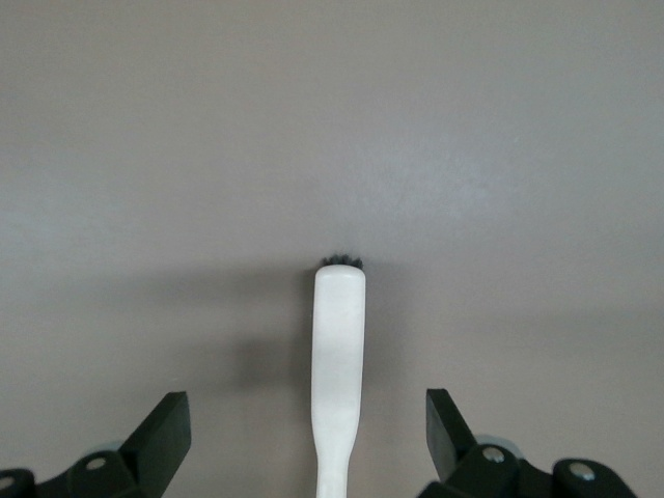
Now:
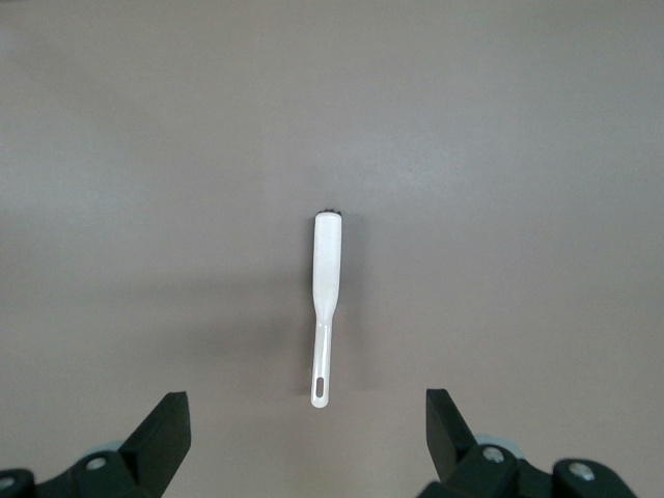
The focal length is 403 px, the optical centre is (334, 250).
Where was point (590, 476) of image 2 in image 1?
on the gripper
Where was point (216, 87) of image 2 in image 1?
[140, 41]
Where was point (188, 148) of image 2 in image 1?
[92, 149]
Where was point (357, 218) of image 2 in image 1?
[391, 271]
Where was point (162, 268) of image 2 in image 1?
[49, 357]
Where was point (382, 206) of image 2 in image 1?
[436, 250]
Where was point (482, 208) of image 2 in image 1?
[621, 251]
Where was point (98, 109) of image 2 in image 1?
out of view
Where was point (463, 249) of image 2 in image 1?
[584, 326]
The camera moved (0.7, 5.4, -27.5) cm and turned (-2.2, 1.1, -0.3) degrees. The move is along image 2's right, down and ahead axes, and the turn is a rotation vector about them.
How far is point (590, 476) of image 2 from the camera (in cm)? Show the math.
In image 1: it moves with the camera, so can't triangulate
Depth ≈ 9.4 cm
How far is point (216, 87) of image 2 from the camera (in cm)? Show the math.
In image 1: (140, 41)
Lens distortion: small
With the camera's turn undone = (140, 41) rotated by (2.2, -1.1, 0.3) degrees = (127, 18)
Parallax in x = 127 − 216 = -89 px
Pixels from centre = 127 − 334 = -207 px
Depth = (focal length × move right − pixels from centre × move ahead) / parallax = (403 × 0.7 − (-207) × (-27.5)) / (-89) = (282.1 − 5692.5) / (-89) = -5410.4 / (-89) = 60.8 cm
